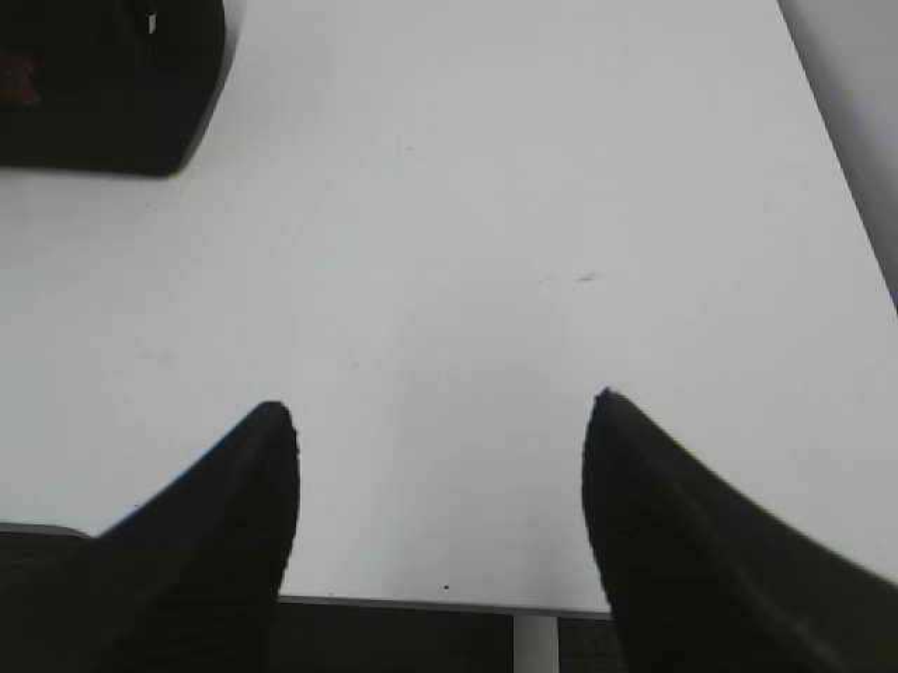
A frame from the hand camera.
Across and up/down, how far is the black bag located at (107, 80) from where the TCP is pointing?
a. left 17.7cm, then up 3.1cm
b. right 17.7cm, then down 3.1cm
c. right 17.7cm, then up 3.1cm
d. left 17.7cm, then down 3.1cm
a
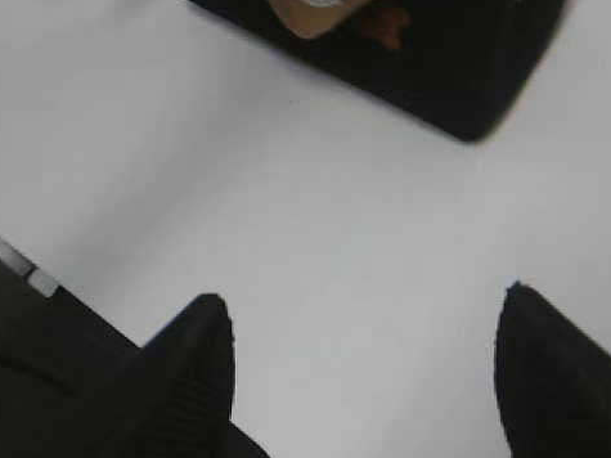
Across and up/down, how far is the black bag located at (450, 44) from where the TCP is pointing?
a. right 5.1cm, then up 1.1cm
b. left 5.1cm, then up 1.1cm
a
